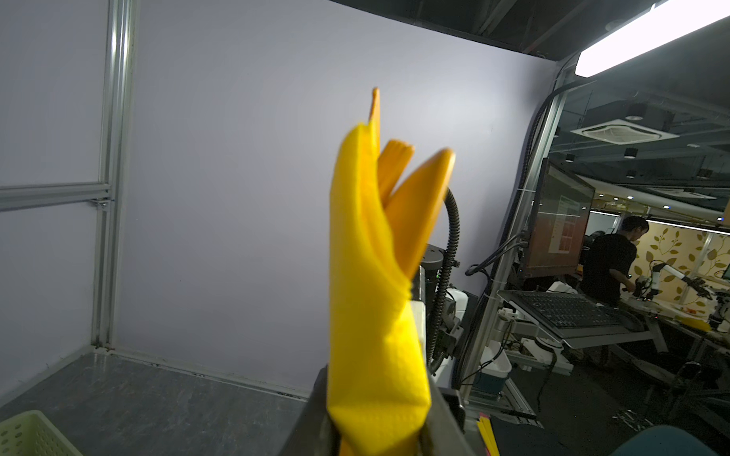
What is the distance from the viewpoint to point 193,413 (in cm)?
61.6

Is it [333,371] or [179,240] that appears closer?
[333,371]

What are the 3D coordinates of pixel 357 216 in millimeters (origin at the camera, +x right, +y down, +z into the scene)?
(-2, -3, 68)

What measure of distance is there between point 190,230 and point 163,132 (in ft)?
0.779

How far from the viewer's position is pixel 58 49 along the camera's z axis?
53.0 centimetres

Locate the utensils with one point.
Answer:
[417, 213]

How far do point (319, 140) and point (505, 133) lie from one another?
1.529 ft

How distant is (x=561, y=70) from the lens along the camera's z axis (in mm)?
602

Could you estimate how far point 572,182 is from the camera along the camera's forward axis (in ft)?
1.991

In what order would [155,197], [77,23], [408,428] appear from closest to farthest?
1. [408,428]
2. [77,23]
3. [155,197]

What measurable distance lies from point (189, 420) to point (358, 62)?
0.858 m

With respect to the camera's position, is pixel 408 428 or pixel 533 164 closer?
pixel 408 428

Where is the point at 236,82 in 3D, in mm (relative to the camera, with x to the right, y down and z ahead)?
(-311, -332, 651)

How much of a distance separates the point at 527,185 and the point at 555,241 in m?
0.142

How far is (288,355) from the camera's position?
763mm

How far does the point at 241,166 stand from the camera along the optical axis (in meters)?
0.684

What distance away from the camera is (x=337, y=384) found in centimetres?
7.0

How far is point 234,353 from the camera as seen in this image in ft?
2.512
